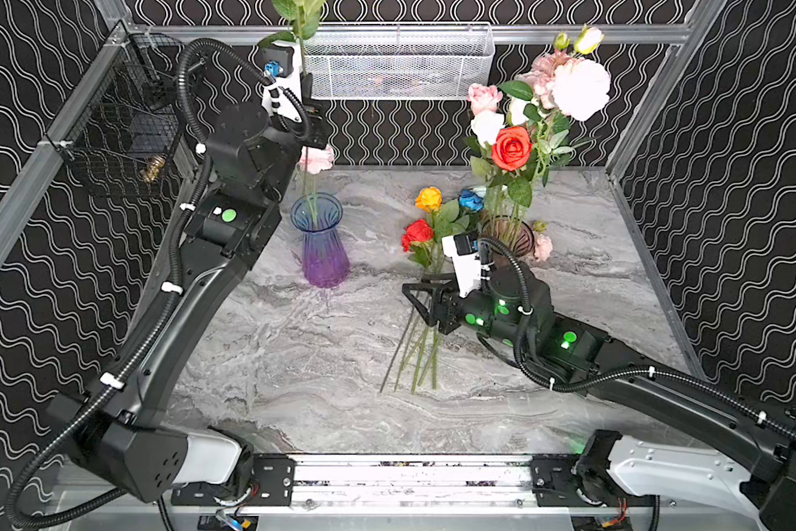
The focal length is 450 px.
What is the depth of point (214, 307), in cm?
47.5
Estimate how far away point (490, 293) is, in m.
0.556
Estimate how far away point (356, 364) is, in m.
0.888
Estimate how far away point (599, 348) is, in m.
0.540
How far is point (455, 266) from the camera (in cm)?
64.6
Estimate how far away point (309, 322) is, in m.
0.944
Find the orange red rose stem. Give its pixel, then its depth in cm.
(512, 147), 63.6 cm
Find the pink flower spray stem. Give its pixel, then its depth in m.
(520, 130), 0.635 m
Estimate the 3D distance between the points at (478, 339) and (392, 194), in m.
0.568
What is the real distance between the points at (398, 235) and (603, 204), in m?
0.540
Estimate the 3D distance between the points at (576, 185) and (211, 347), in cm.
98.2
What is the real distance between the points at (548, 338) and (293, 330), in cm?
53.8
